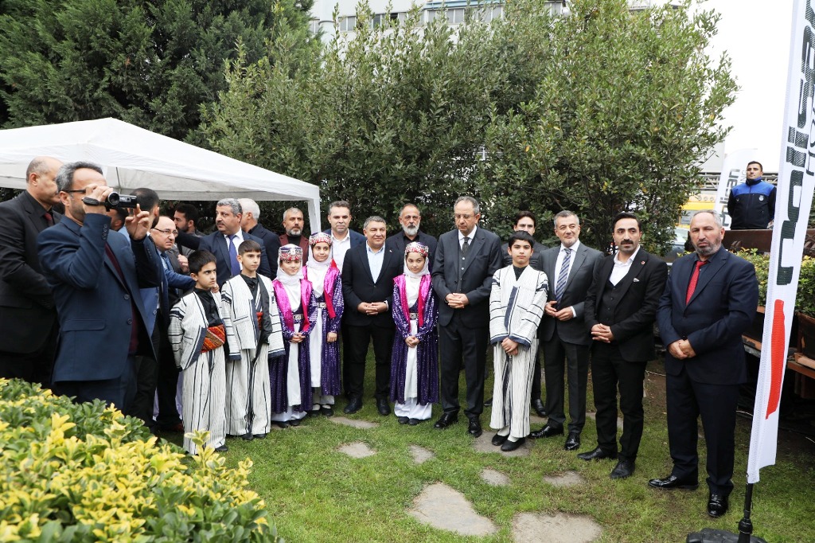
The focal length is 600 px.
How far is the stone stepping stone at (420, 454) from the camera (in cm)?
501.2
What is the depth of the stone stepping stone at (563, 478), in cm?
452.7
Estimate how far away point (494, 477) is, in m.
4.559
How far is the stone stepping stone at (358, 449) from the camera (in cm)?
506.2
